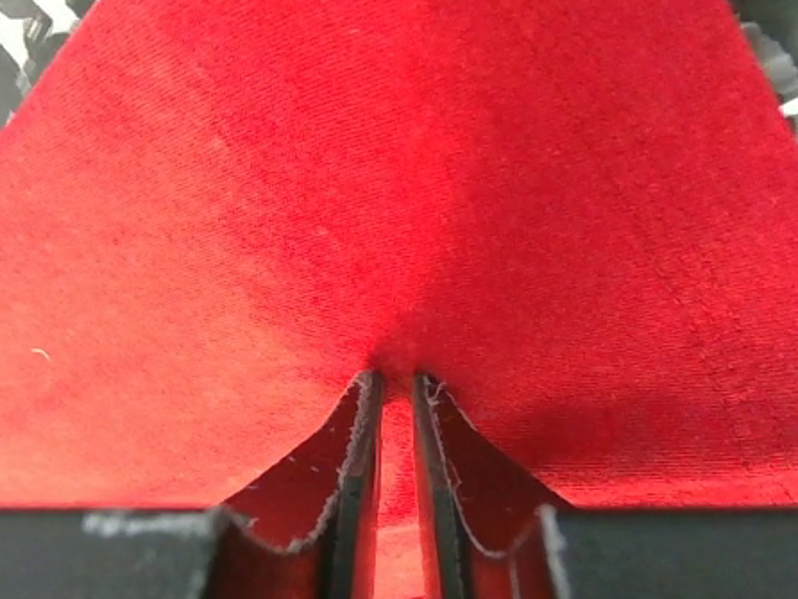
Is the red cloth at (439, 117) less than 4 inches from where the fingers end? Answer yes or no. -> yes
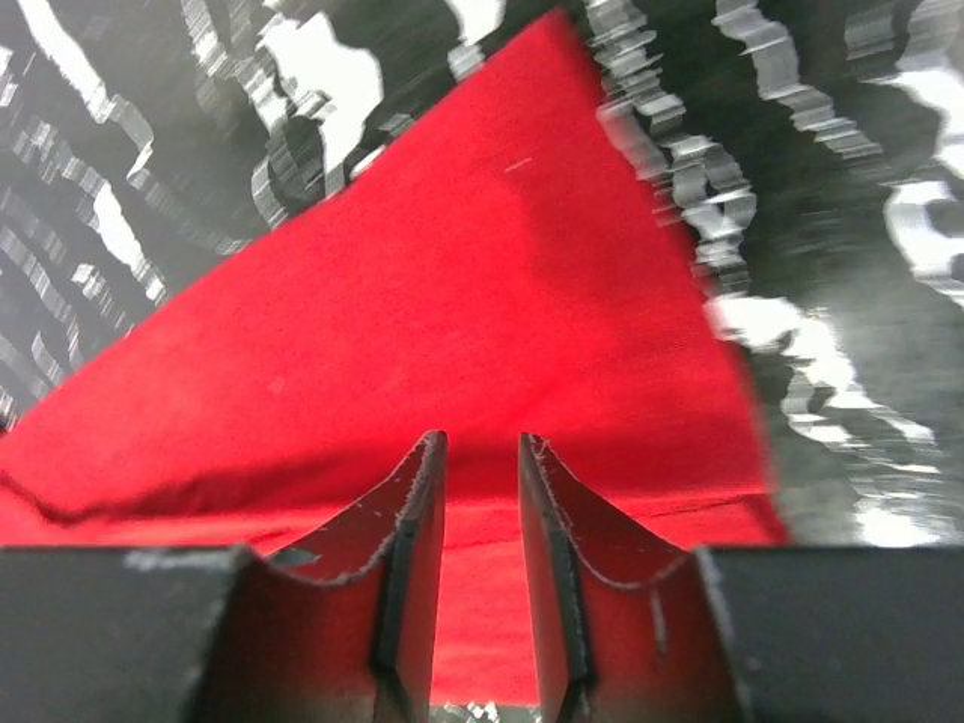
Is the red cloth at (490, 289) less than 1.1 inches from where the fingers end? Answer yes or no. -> no
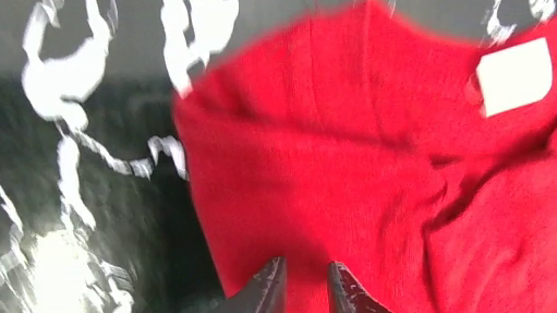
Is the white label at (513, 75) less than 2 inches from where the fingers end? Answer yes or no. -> no
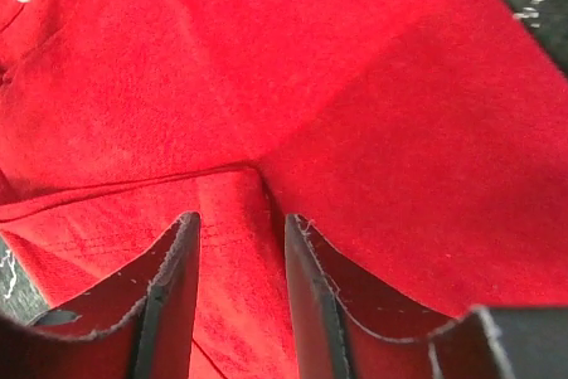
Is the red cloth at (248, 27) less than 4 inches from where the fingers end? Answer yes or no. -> yes
